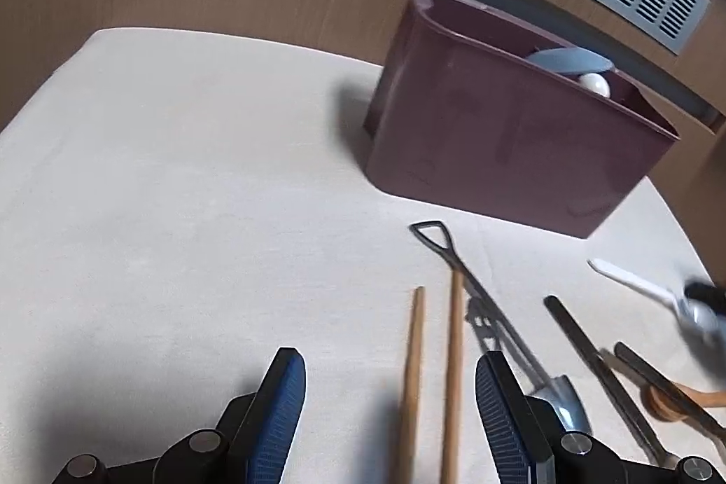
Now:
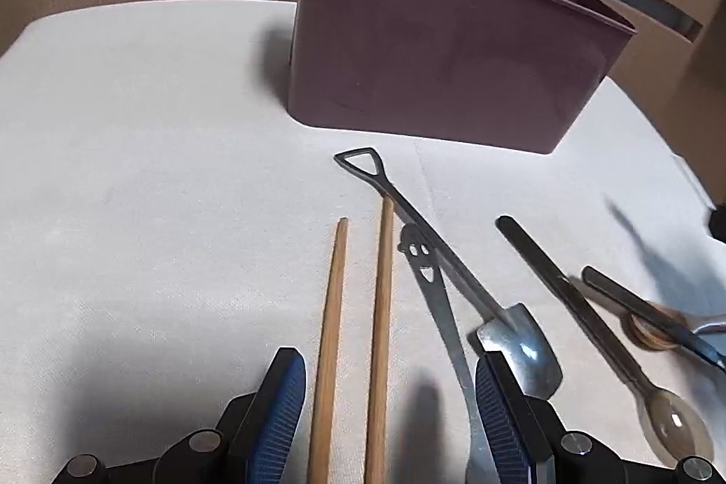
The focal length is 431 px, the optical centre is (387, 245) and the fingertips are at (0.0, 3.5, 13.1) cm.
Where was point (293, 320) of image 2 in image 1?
[371, 377]
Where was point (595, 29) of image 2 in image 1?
[646, 135]
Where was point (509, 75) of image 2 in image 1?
[567, 168]
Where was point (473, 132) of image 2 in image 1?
[526, 214]
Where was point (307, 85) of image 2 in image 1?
[388, 155]
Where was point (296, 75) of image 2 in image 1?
[380, 143]
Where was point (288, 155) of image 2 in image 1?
[366, 220]
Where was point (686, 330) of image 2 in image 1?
[694, 403]
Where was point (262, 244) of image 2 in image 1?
[341, 302]
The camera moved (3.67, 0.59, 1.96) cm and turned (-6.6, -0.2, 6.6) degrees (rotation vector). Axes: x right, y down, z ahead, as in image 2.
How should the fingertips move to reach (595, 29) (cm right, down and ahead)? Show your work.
In image 1: (646, 135)
Lens distortion: too large to triangulate
Depth by eye ~ 19.1 cm
Right of the camera ~ 11.2 cm
Down from the camera ~ -11.6 cm
From the fingertips = (right, down, depth) - fingertips = (11.2, -11.6, 19.1) - (0.0, 3.5, 13.1) = (11.2, -15.1, 6.0) cm
Between the fingers? no
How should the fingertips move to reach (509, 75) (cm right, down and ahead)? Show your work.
In image 1: (567, 168)
Lens distortion: too large to triangulate
Depth by eye ~ 21.4 cm
Right of the camera ~ 6.6 cm
Down from the camera ~ -9.2 cm
From the fingertips = (right, down, depth) - fingertips = (6.6, -9.2, 21.4) - (0.0, 3.5, 13.1) = (6.6, -12.7, 8.3) cm
Between the fingers? no
